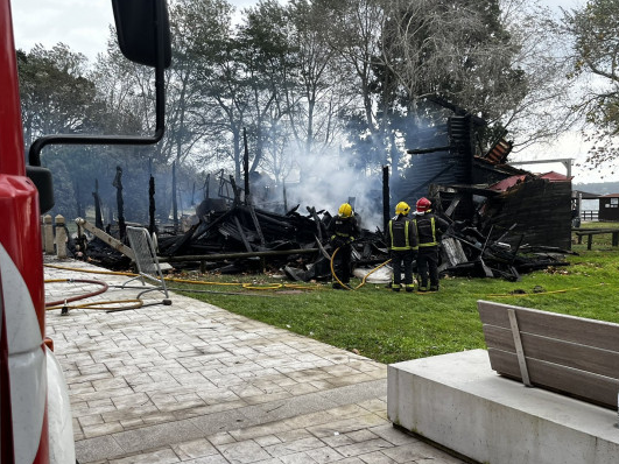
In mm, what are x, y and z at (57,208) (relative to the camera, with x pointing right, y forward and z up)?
(-16606, 41237, 1565)

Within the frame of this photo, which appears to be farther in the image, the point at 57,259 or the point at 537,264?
the point at 57,259

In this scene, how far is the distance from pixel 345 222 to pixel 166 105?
11.1 m

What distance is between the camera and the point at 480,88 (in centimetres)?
3186

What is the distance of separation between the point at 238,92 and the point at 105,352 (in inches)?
1322

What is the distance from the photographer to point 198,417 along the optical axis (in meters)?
4.55

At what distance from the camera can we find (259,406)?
15.6ft

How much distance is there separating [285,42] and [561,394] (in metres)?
36.5

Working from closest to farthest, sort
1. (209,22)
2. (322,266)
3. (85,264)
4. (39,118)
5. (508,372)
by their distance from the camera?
1. (508,372)
2. (322,266)
3. (85,264)
4. (39,118)
5. (209,22)

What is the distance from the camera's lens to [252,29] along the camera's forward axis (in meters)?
37.4

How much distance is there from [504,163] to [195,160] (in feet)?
73.3

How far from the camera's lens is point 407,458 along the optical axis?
3.68 metres

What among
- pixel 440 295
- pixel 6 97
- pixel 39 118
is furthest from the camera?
pixel 39 118

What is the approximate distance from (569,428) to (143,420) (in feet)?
9.94

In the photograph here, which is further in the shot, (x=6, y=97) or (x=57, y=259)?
(x=57, y=259)

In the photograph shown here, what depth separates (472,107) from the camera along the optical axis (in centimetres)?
3193

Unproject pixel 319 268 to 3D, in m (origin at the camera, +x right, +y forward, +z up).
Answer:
(0.25, 14.06, -0.85)

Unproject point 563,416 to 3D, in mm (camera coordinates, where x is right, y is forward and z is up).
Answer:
(1324, 3069, -963)

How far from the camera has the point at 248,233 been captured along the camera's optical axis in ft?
56.1

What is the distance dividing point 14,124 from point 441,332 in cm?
691

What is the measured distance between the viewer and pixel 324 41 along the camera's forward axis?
112 ft

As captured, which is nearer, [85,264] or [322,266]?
[322,266]

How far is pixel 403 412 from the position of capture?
4085mm
